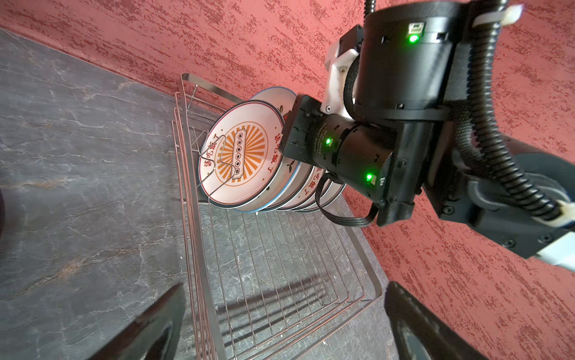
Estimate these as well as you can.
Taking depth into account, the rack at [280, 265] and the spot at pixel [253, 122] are 25 cm apart.
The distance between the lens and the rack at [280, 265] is 39 cm.
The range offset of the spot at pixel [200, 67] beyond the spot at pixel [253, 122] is 11 cm.
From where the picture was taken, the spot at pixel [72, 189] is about 24 cm away.
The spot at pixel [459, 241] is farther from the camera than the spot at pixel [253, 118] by 24 cm.
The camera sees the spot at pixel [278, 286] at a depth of 36 cm.
